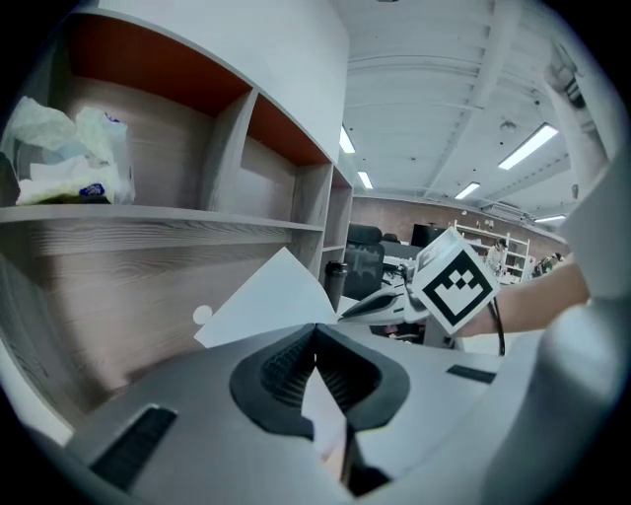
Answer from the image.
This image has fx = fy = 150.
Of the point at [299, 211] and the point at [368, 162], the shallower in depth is the point at [299, 211].
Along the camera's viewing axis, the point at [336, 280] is 22.7 inches out.
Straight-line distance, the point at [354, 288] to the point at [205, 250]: 48.6 inches.
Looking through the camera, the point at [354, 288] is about 51.4 inches away.
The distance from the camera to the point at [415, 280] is 4.8 inches.
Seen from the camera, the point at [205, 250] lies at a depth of 10.8 inches.
